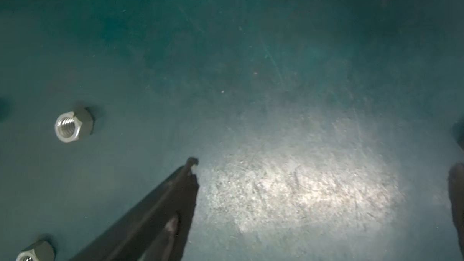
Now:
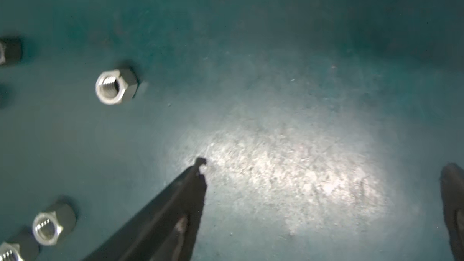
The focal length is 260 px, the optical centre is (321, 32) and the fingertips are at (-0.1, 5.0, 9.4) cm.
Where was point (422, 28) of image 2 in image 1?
[325, 24]
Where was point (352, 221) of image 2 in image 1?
[292, 210]
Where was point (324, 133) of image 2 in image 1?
[256, 134]
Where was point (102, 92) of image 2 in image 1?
[61, 133]
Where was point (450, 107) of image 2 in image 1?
[360, 90]
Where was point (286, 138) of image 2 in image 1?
[224, 145]
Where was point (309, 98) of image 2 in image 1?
[239, 105]
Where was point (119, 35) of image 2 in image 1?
[72, 81]
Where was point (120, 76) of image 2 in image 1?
[74, 116]
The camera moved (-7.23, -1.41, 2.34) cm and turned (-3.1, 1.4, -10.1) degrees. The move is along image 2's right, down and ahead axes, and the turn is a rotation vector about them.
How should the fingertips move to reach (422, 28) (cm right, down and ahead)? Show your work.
Same point in image 1: (325, 24)
Lens distortion: small
Corrected for the turn = (325, 24) rotated by (3.1, -1.4, 10.1) degrees = (321, 10)
Disparity in x = 321 - 422 = -101 px
Pixels from centre = 321 - 321 = 0 px
Depth = (focal length · move right - pixels from centre · move ahead) / disparity = (260 · (-7.23) - 0 · 2.34) / (-101) = (-1879.8 - 0) / (-101) = -1879.8 / (-101) = 18.6 cm
Right of the camera = (x - centre x) · depth / focal length = (422 - 321) · 18.6 / 260 = 7.2 cm
Down from the camera = (y - centre y) · depth / focal length = (28 - 32) · 18.6 / 260 = -0.3 cm
From the fingertips = (right, down, depth) - fingertips = (7.2, -0.3, 18.6) - (-0.1, 5.0, 9.4) = (7.3, -5.3, 9.2) cm
Would the fingertips close on that exact spot? no
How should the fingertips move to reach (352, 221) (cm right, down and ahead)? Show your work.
Same point in image 1: (292, 210)
Lens distortion: small
Corrected for the turn = (292, 210) rotated by (3.1, -1.4, 10.1) degrees = (258, 183)
Disparity in x = 258 - 352 = -94 px
Pixels from centre = 258 - 321 = -63 px
Depth = (focal length · move right - pixels from centre · move ahead) / disparity = (260 · (-7.23) - (-63) · 2.34) / (-94) = (-1879.8 - (-147.42)) / (-94) = -1732.38 / (-94) = 18.4 cm
Right of the camera ≈ 2.2 cm
Down from the camera ≈ 12.6 cm
From the fingertips = (right, down, depth) - fingertips = (2.2, 12.6, 18.4) - (-0.1, 5.0, 9.4) = (2.3, 7.6, 9.0) cm
Would the fingertips close on that exact spot? no
